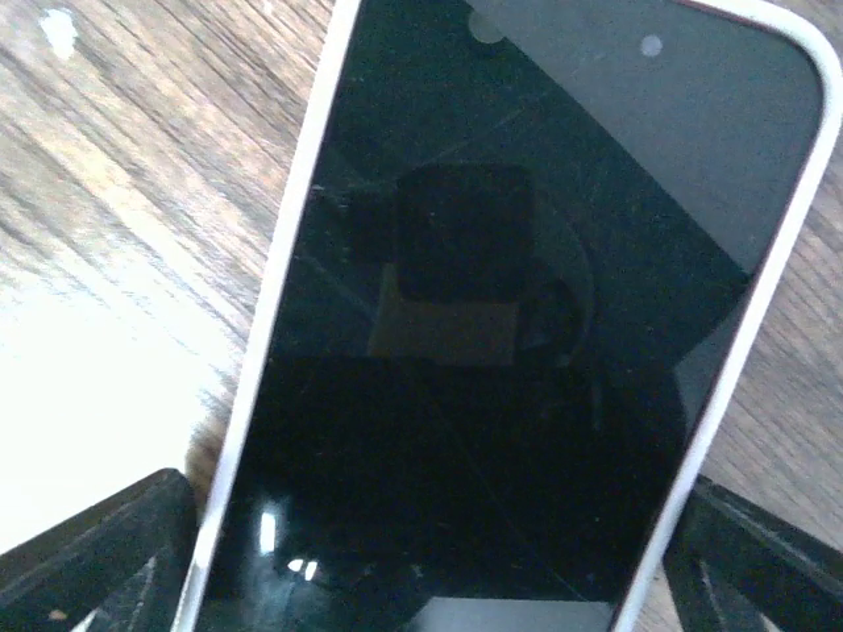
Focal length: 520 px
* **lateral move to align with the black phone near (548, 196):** right: 19 millimetres
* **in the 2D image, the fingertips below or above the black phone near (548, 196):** below
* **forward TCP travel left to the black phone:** 12 millimetres
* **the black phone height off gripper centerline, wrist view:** up: 54 millimetres
